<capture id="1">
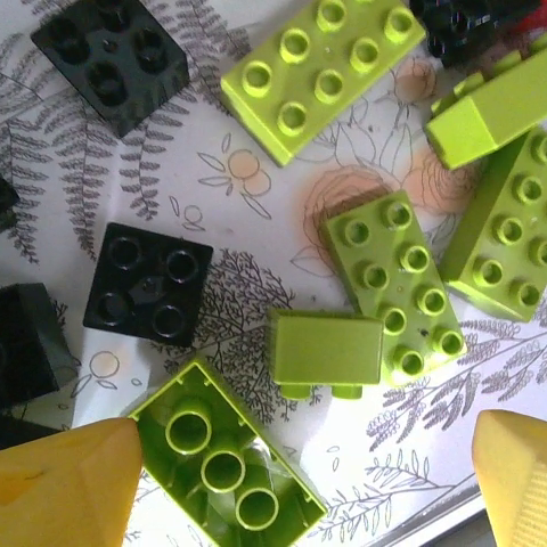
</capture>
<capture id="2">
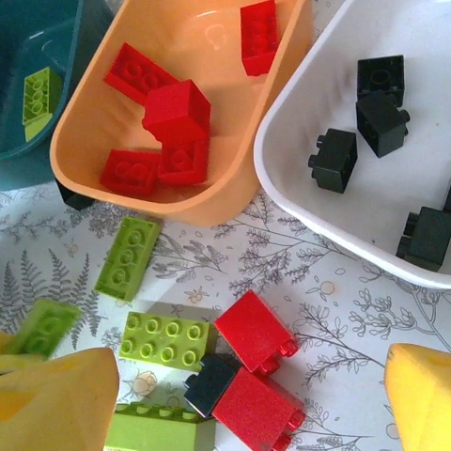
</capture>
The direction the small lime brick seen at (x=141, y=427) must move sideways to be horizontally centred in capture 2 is right.
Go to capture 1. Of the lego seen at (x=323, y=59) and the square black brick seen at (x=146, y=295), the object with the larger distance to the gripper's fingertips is the lego.
